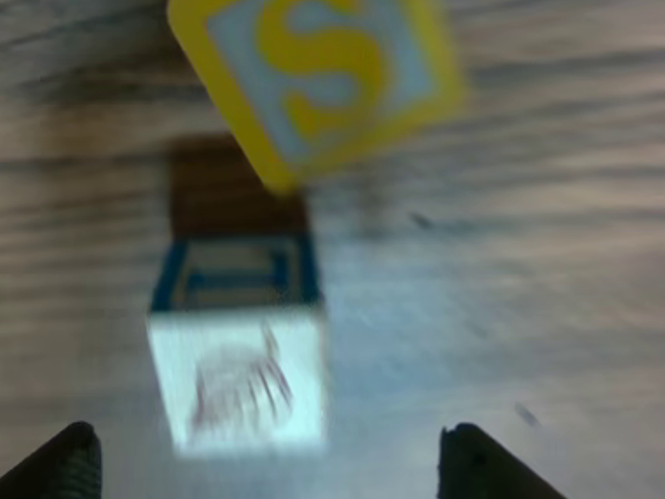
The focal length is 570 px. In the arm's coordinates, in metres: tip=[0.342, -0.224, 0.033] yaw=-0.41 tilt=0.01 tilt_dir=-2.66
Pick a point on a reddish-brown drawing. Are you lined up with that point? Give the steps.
Reddish-brown drawing: at (246, 400)
Where the gripper would land: (260, 424)
Error right in the image ≈ -0.002 m
Error up in the image ≈ 0.006 m
Image right, in the arm's axes = (cos(yaw), sin(yaw)) = (cos(-0.41), sin(-0.41)) = (0.917, -0.399)
Image up, in the arm's axes = (-sin(yaw), cos(yaw)) = (0.399, 0.917)
Move = error right * image right + error up * image up = -0.002 * (0.917, -0.399) + 0.006 * (0.399, 0.917) = (0.001, 0.006) m
New position = tip + move = (0.342, -0.224) + (0.001, 0.006) = (0.343, -0.218) m
Length of the move = sqrt(0.001^2 + 0.006^2) = 0.006 m
Lined up (within 0.02 m)? 0.006 < 0.02, so yes
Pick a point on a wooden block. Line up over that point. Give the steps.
Wooden block: at (238, 313)
Where the gripper would land: (260, 424)
Error right in the image ≈ -0.004 m
Error up in the image ≈ 0.022 m
Image right, in the arm's axes = (cos(yaw), sin(yaw)) = (cos(-0.41), sin(-0.41)) = (0.917, -0.399)
Image up, in the arm's axes = (-sin(yaw), cos(yaw)) = (0.399, 0.917)
Move = error right * image right + error up * image up = -0.004 * (0.917, -0.399) + 0.022 * (0.399, 0.917) = (0.005, 0.022) m
New position = tip + move = (0.342, -0.224) + (0.005, 0.022) = (0.347, -0.202) m
Length of the move = sqrt(0.005^2 + 0.022^2) = 0.023 m
Lined up before moving (within 0.02 m)? 0.023 >= 0.02, so no
